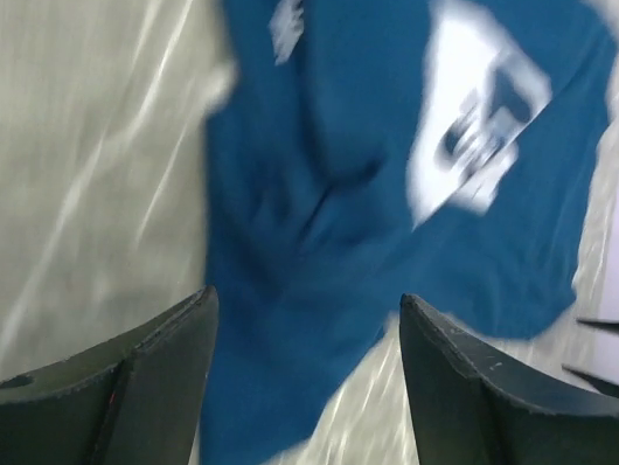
Estimate how far point (240, 337) lies from point (264, 113) in the physical scene. Use inches.
~4.4 inches.
Which has the larger distance to the camera, point (28, 263) or point (287, 27)?
Point (287, 27).
Measure how far point (172, 166) and point (495, 74) are from each other. Use inches.
~11.3 inches.
I want to know how far point (63, 12) is from the camera. Use inches.
~6.9 inches.
Need depth of point (240, 337) from the camera. Use inches.
~9.1 inches.
